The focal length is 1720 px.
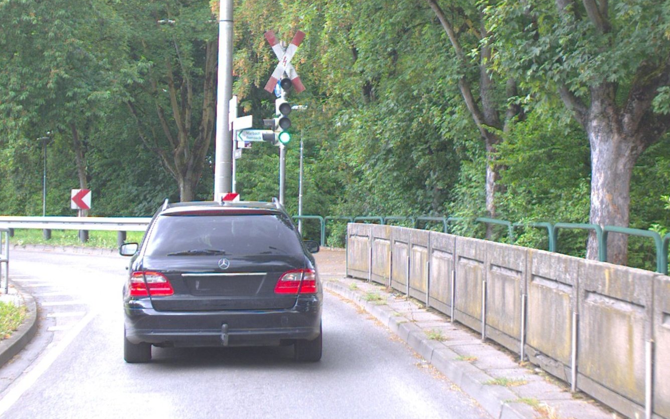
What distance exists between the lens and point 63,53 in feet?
154

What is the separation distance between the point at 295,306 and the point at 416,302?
7522mm

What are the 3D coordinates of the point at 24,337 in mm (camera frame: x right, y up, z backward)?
(-2991, -1226, -16528)

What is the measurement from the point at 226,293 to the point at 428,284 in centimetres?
757

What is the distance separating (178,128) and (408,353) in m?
47.3

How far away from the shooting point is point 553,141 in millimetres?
27438

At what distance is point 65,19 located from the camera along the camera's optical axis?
155 feet

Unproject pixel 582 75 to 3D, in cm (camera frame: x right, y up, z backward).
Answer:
(336, 181, -2357)

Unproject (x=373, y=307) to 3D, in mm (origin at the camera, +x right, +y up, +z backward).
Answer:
(511, -1290, -22876)

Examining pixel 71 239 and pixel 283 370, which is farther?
pixel 71 239

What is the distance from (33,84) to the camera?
155ft

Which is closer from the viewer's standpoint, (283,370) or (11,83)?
(283,370)

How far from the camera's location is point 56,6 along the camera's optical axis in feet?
154

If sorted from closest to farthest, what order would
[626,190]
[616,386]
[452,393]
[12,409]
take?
[616,386] → [12,409] → [452,393] → [626,190]

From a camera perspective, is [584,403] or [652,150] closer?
[584,403]

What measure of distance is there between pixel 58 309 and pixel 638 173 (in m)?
8.08

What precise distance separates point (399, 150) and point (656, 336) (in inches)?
1111

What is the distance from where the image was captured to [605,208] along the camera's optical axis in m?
27.2

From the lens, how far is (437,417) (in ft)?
38.3

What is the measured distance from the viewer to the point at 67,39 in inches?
1852

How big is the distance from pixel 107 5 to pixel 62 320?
29.1m

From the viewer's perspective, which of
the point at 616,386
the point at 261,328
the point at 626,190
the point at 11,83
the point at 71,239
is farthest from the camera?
the point at 11,83

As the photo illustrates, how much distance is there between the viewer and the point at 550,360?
43.0ft
